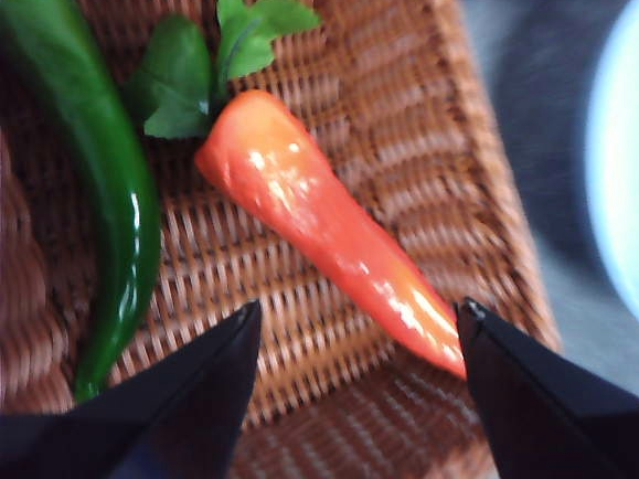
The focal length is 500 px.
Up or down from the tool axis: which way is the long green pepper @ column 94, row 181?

up

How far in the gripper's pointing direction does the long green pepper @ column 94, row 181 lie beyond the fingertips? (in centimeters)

4.2 centimetres

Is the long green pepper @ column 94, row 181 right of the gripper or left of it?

left

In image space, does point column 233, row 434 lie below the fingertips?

yes

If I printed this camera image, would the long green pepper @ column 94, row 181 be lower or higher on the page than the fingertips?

higher

